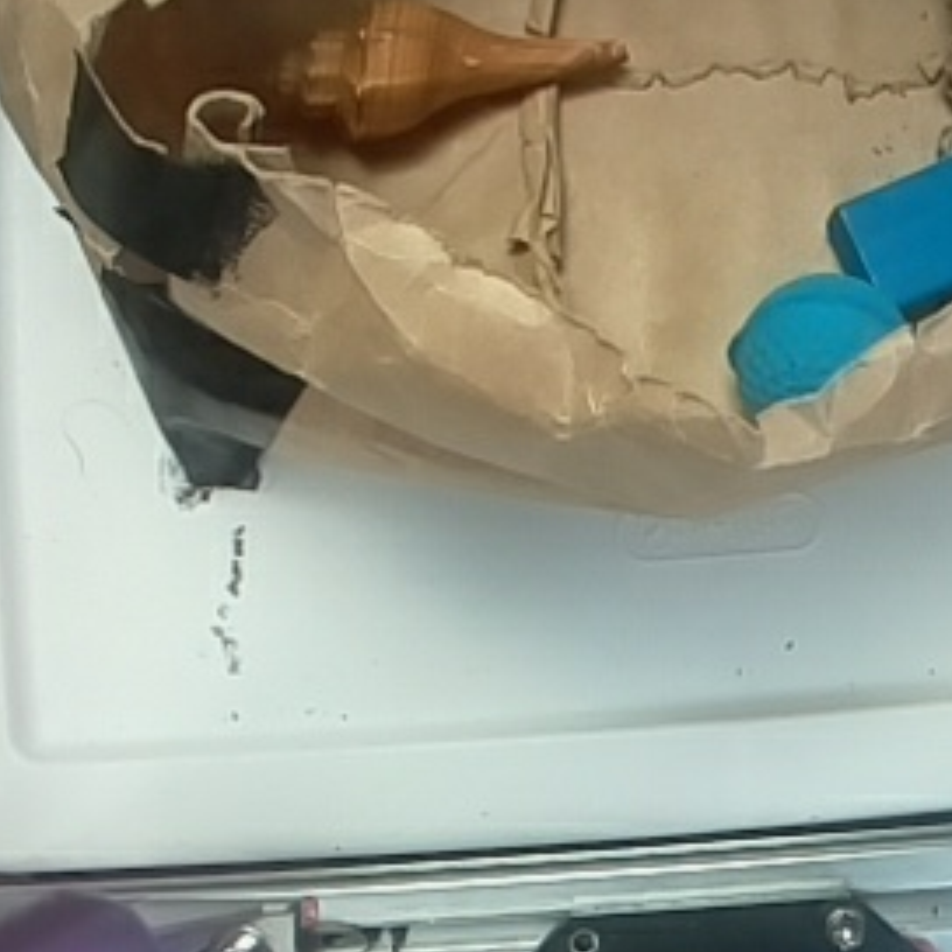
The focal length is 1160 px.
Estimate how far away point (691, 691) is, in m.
0.281
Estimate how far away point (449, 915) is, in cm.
27.4
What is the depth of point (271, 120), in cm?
28.7
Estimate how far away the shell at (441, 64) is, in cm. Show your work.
Physical span ≈ 2.5 cm
Opposite edges: (422, 4), (456, 111)
Apparent span = sqrt((456 - 422)^2 + (111 - 4)^2) = 112 px
Distance = focal length * physical span / apparent span = 1160 * 2.5 / 112 = 25.9 cm
